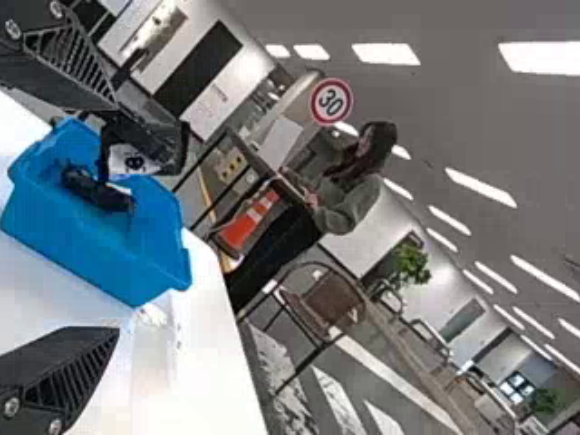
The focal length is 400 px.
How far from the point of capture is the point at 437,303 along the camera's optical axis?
582.7 centimetres

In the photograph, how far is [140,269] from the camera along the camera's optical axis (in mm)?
445

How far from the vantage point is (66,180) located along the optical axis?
1.854 feet

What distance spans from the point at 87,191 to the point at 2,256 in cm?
23.3

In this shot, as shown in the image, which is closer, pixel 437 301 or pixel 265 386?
pixel 265 386

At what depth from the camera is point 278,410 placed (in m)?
2.158

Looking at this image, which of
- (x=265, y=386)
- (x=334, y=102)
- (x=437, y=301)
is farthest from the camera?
(x=437, y=301)

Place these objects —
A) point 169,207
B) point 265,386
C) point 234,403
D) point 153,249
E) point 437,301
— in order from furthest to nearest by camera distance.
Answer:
point 437,301
point 265,386
point 169,207
point 153,249
point 234,403

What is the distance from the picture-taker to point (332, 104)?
3.621 m

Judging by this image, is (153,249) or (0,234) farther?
(153,249)

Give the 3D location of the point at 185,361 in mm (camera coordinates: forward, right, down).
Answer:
(485, -131, 181)

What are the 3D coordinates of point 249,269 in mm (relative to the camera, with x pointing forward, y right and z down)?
(2102, -222, 276)

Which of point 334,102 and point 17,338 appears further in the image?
point 334,102

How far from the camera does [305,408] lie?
243.4cm

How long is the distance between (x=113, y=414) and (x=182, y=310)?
0.807 ft

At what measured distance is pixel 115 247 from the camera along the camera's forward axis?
421 millimetres

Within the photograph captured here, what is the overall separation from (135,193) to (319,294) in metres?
2.198

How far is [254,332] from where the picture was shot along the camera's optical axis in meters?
2.719

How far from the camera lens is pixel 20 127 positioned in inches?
24.75

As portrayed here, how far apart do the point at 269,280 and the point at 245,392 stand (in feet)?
5.228

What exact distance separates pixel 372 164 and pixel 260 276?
0.853m

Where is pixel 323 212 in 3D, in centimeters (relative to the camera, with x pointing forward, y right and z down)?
(201.6, 16.5, -2.3)

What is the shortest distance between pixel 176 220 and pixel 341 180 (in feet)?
5.323
